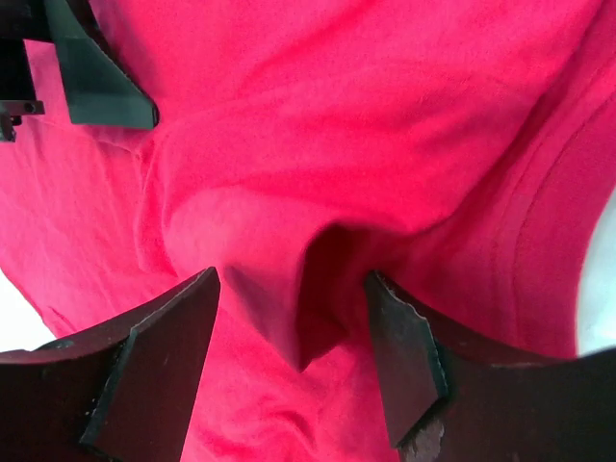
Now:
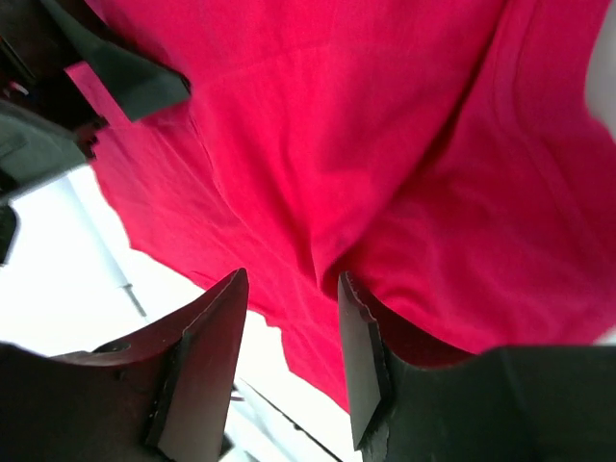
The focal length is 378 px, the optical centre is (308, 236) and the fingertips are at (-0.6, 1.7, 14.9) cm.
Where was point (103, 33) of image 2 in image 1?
[90, 28]
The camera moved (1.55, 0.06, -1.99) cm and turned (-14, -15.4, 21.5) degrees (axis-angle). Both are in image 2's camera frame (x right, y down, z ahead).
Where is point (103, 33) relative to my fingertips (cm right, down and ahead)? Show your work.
Match in image 1: (90, 28)
Lens distortion: small, but the point shifts too little to triangulate reliably
Estimated depth ≈ 24.8 cm
Right of the camera ≈ -13.6 cm
Down from the camera ≈ -13.6 cm
Offset = (right, down, depth) − fingertips = (-13.6, -13.6, 24.8) − (-0.6, 1.7, 14.9) = (-13.0, -15.3, 9.9) cm
Between the fingers? no
